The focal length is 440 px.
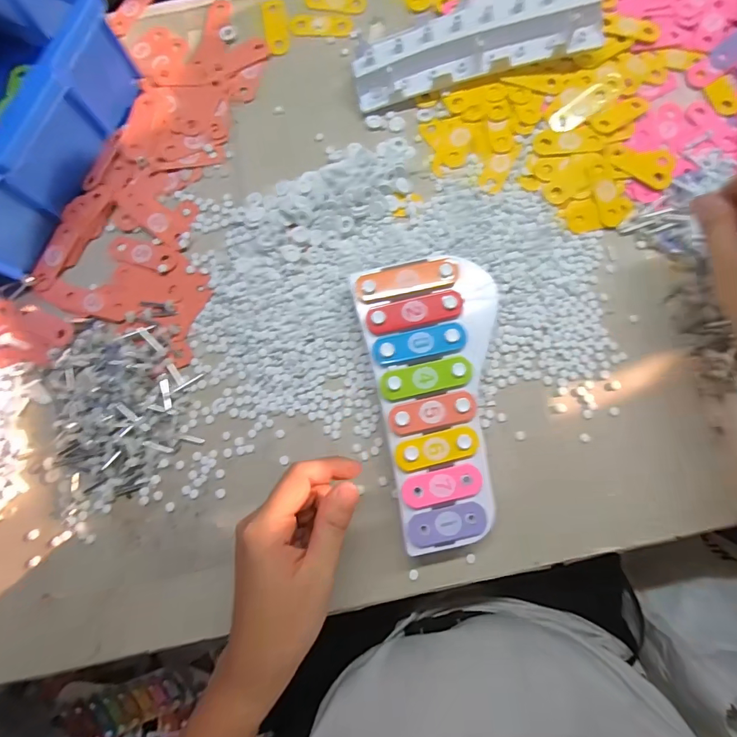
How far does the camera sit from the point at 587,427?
367mm

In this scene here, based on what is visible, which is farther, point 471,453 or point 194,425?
point 194,425

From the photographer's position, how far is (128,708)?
0.727 metres

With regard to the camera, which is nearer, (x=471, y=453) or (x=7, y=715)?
(x=471, y=453)

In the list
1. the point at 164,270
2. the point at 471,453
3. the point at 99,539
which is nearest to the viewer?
the point at 471,453

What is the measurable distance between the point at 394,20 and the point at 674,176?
1.033 ft

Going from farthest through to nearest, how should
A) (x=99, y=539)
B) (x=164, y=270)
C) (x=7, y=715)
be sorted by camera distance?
1. (x=7, y=715)
2. (x=164, y=270)
3. (x=99, y=539)

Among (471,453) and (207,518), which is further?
(207,518)

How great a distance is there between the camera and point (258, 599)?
260 mm

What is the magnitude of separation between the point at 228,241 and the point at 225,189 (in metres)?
0.057

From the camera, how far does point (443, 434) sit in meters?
0.334

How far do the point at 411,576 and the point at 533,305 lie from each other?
25.0cm

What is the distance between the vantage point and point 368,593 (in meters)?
0.346

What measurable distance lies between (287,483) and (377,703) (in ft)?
0.632

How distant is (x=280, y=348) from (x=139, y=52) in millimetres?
351

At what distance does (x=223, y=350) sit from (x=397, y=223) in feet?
0.650

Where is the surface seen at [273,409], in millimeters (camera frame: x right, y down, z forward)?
(-82, 35, 381)

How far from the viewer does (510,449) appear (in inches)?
14.36

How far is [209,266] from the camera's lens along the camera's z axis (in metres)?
0.407

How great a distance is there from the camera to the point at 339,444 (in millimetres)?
372

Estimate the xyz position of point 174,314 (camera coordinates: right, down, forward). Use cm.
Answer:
(-17.7, -4.9, 39.9)

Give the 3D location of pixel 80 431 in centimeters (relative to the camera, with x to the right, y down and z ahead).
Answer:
(-24.7, 5.4, 37.9)

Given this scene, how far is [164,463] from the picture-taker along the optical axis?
0.379 metres
